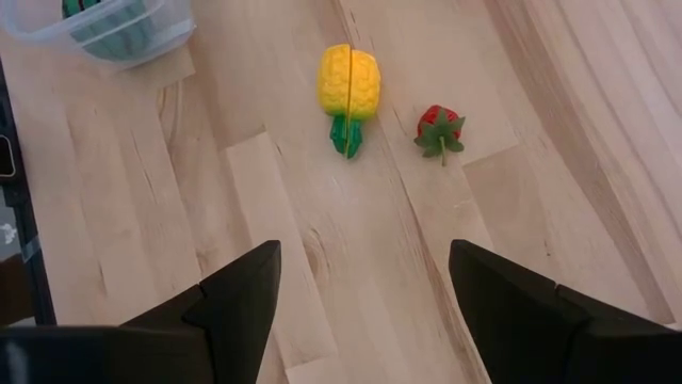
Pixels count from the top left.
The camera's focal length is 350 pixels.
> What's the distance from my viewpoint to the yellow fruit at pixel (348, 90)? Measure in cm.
Looks like 24.5 cm.
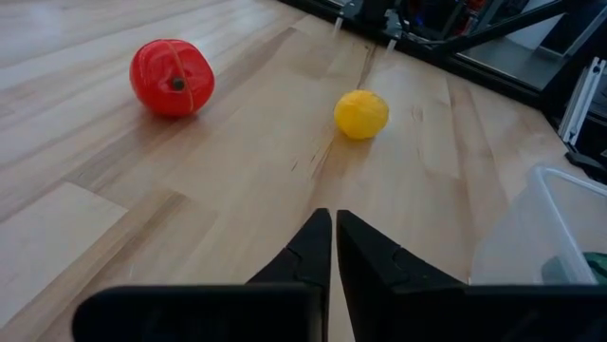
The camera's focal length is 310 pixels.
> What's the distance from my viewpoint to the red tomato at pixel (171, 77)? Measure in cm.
Looks like 21.8 cm.
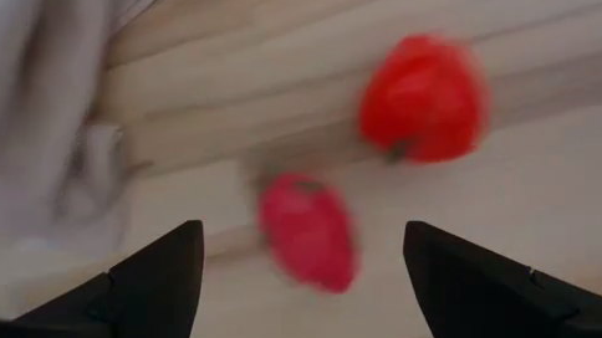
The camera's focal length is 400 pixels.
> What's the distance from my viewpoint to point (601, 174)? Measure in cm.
Looks like 23.1 cm.
